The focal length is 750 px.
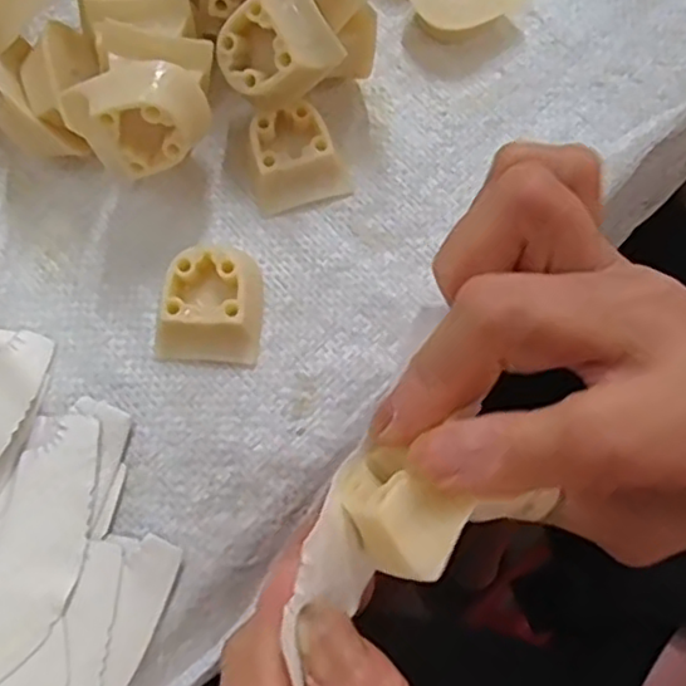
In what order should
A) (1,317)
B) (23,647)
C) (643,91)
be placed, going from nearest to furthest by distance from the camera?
(23,647) < (1,317) < (643,91)

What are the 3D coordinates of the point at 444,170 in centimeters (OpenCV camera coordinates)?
(4.1, -7.1, 30.6)

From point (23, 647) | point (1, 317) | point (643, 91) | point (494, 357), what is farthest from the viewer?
point (643, 91)

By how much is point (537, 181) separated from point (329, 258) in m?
0.139

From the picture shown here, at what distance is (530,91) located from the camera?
0.316 metres

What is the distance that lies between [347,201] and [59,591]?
17.5 centimetres

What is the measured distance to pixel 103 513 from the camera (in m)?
0.263

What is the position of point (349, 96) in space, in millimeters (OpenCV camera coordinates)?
(3, -105, 314)

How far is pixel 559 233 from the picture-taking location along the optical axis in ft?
0.546

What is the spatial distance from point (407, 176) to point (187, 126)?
0.092 meters

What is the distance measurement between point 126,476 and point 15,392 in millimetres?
50

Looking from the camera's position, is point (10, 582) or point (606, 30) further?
point (606, 30)

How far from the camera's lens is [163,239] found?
29.6cm

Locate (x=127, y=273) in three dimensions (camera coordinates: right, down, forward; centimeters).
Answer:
(-8.4, -2.7, 29.2)

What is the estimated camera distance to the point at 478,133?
0.310 metres

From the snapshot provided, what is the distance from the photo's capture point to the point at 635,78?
31.7cm

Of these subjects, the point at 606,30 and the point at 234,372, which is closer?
the point at 234,372

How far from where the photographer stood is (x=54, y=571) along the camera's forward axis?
0.254 m

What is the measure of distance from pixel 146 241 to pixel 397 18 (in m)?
0.147

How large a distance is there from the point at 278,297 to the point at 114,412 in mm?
74

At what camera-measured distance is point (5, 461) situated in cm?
26.6

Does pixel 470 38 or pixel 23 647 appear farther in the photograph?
pixel 470 38

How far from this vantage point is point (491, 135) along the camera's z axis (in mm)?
310
